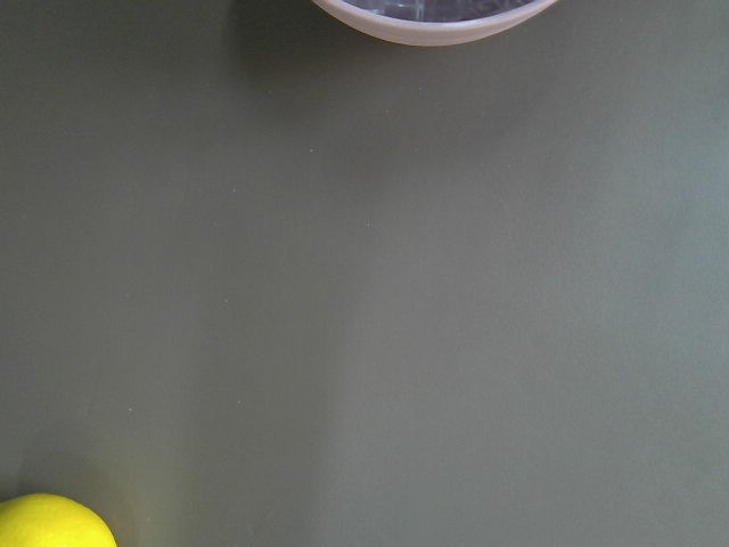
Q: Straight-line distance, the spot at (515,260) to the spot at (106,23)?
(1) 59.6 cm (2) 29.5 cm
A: 2
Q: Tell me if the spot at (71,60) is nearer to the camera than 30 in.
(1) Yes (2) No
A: 1
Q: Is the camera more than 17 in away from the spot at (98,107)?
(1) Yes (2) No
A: 2
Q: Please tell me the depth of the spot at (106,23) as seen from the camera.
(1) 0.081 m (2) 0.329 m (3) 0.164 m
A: 2
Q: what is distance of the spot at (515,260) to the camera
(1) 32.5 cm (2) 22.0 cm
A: 1
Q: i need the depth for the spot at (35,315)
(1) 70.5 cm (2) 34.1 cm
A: 2
